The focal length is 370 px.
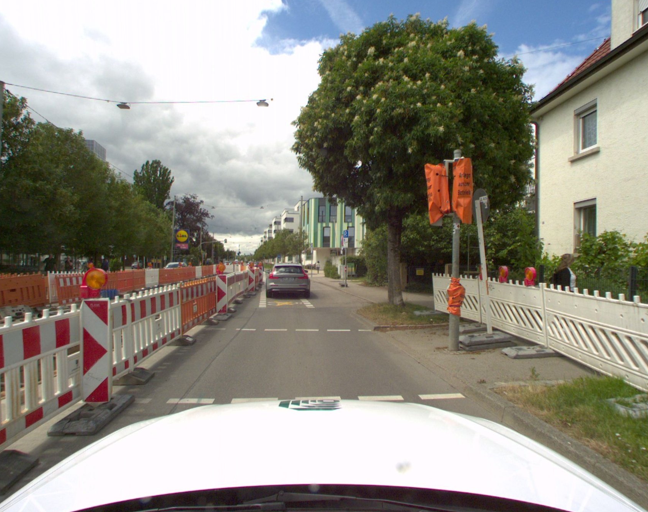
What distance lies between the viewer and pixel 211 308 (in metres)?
9.56

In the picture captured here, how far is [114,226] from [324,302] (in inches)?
1009

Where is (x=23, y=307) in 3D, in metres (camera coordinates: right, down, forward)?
(-8.29, 1.40, 9.77)

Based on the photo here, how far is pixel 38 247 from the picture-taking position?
2098 cm

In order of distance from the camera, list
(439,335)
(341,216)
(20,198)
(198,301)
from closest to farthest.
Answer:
(439,335) < (198,301) < (20,198) < (341,216)

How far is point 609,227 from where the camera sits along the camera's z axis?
11674 mm

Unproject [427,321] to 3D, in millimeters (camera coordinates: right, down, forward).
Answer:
(2395, 1512, 8778)

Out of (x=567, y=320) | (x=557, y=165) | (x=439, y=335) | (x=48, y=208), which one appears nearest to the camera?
(x=567, y=320)

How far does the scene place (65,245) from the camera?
25633 millimetres

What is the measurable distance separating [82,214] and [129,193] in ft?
30.9

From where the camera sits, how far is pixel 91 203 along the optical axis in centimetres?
2777

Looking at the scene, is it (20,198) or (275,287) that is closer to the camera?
(275,287)

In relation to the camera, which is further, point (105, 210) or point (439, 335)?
point (105, 210)

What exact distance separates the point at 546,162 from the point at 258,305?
39.6ft

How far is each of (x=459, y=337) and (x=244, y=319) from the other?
541cm

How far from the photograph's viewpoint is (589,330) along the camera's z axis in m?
4.79

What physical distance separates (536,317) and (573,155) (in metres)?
9.86

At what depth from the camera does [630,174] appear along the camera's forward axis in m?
11.0

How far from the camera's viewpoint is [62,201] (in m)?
19.2

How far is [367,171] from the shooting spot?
32.5 feet

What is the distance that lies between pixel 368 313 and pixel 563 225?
857 cm

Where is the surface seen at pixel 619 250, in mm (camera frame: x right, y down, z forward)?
(8399, -156, 11067)

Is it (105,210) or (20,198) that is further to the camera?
(105,210)
